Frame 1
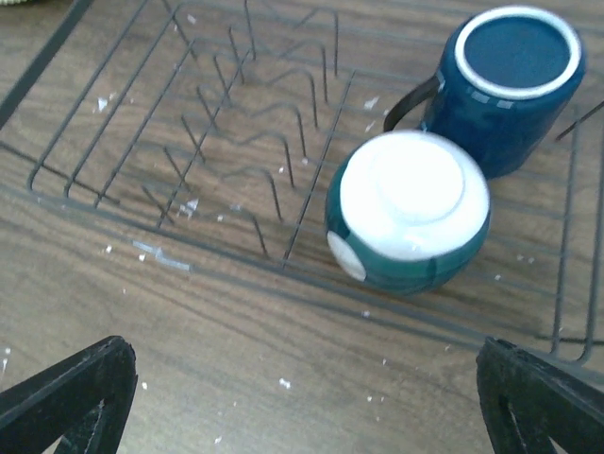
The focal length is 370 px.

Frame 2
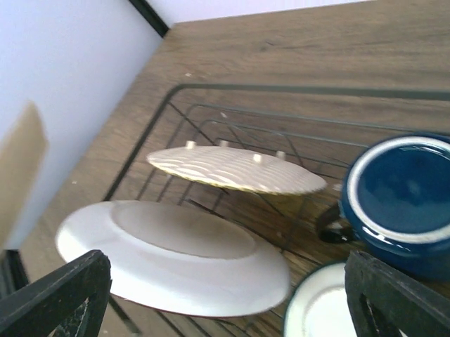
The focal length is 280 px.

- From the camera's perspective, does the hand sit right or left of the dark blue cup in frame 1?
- left
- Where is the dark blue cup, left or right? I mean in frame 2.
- right
